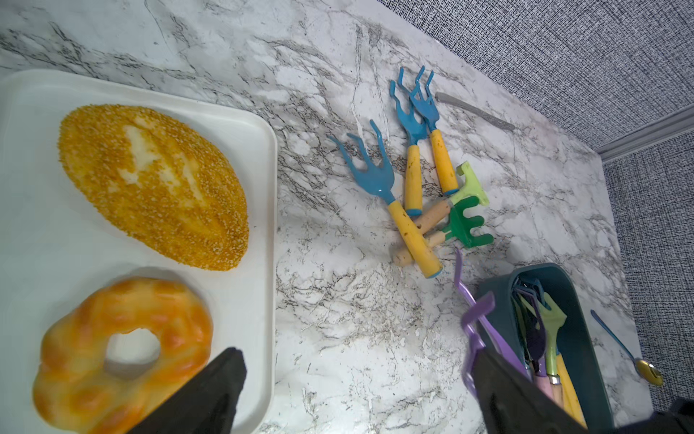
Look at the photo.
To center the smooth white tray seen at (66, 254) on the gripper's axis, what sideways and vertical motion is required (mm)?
230 millimetres left and 21 millimetres down
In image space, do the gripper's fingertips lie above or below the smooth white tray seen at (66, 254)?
below
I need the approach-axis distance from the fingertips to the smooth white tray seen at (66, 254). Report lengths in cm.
approx. 9.9 centimetres
